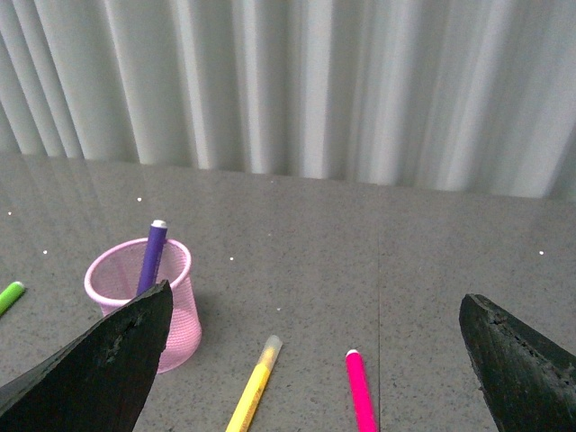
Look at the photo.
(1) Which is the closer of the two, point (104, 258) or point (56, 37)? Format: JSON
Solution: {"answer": "point (104, 258)"}
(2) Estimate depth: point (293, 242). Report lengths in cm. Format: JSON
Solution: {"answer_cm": 50.5}
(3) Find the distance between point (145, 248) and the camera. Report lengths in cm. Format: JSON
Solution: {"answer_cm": 34.4}
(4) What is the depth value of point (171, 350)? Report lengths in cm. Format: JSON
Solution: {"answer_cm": 32.2}
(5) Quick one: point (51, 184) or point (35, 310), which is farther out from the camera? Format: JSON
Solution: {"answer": "point (51, 184)"}
